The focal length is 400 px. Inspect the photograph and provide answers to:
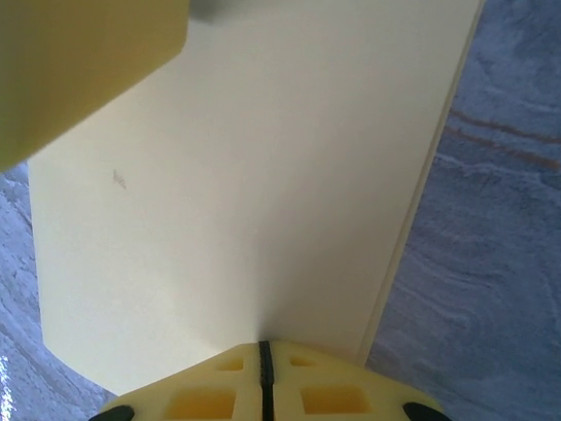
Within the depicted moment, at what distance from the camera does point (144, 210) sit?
0.307 feet

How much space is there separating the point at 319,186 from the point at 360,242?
0.01m

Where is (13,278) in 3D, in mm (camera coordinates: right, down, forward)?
(-88, 22, 129)

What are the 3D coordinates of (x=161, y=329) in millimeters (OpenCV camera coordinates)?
(-32, 32, 106)

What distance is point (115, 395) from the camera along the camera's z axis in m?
0.13

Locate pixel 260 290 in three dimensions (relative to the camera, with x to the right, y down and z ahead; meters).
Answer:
(-0.004, 0.018, 0.088)

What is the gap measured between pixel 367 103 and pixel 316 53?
0.01 m

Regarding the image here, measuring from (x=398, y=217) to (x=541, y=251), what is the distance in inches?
0.86

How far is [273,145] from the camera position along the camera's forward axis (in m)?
0.07

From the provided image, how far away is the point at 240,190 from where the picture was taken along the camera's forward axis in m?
0.08

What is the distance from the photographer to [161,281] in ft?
0.33

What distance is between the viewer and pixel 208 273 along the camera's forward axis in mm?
92

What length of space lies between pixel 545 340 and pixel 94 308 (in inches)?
4.32

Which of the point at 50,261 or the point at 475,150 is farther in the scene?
the point at 50,261

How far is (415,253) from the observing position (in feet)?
0.23

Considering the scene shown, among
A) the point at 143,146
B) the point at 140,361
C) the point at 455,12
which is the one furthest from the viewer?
the point at 140,361

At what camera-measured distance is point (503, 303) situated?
0.07 metres

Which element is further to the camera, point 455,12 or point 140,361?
point 140,361

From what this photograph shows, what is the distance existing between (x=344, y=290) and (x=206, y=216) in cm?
3.3

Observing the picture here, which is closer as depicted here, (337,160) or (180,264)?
(337,160)

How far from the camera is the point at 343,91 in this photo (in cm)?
6.7

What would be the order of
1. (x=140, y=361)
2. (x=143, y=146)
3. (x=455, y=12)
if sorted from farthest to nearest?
(x=140, y=361) → (x=143, y=146) → (x=455, y=12)

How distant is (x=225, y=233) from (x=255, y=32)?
0.132ft
